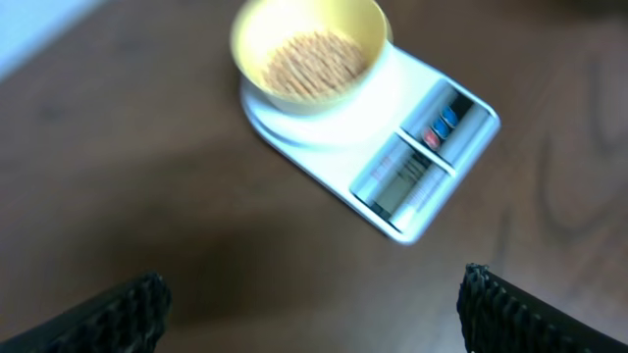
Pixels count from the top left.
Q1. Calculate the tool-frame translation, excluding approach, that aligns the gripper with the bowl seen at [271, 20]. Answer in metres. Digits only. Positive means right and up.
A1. -0.038, 0.074

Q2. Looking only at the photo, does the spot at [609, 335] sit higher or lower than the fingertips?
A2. lower

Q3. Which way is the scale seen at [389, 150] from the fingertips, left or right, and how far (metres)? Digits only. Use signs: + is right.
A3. 0.062

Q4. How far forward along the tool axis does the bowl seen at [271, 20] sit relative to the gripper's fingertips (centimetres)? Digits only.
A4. 23.0

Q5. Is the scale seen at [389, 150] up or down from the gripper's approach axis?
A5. down

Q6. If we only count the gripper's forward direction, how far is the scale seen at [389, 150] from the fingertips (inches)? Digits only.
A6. 7.1

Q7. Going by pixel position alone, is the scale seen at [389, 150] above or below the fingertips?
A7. above

